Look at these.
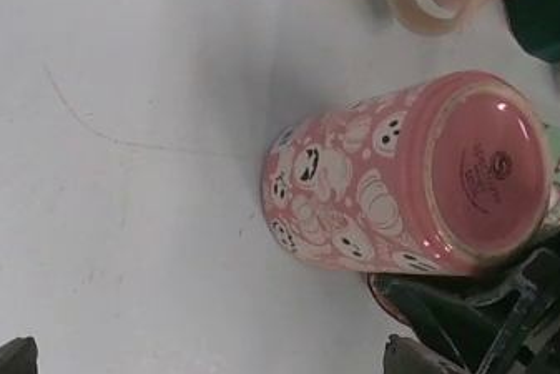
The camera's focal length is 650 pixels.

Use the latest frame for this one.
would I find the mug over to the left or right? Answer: right
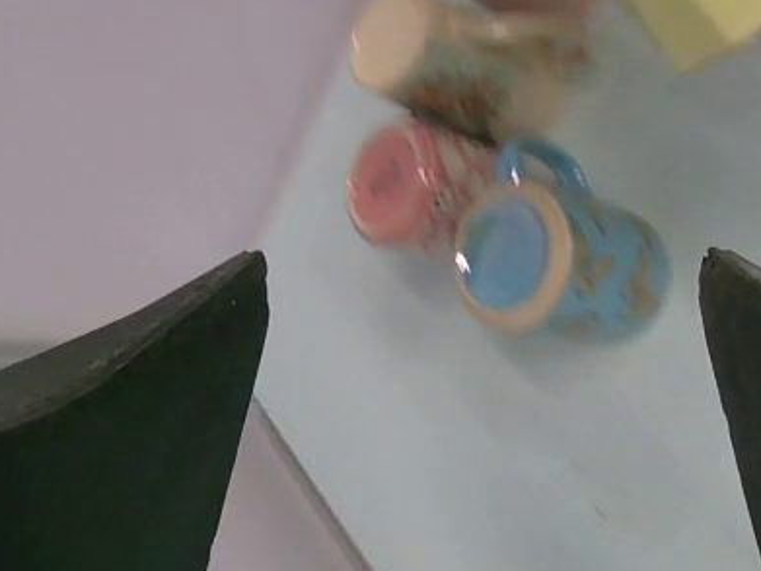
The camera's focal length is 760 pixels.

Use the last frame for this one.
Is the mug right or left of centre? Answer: right
